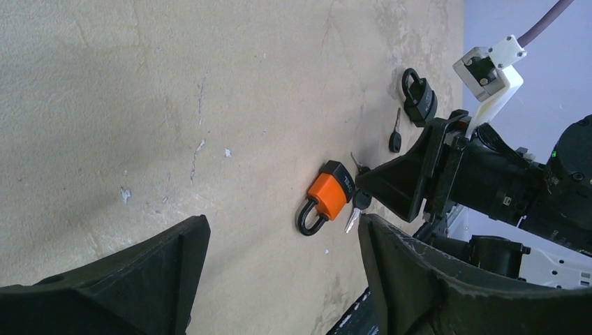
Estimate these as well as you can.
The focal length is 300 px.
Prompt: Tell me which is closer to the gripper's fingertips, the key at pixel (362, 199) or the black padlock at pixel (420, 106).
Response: the key

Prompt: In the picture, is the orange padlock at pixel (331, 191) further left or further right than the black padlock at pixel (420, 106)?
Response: left

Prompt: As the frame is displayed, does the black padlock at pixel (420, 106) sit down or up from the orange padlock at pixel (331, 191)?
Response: up

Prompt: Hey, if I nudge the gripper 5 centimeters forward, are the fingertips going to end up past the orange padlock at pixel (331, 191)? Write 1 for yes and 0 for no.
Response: 0

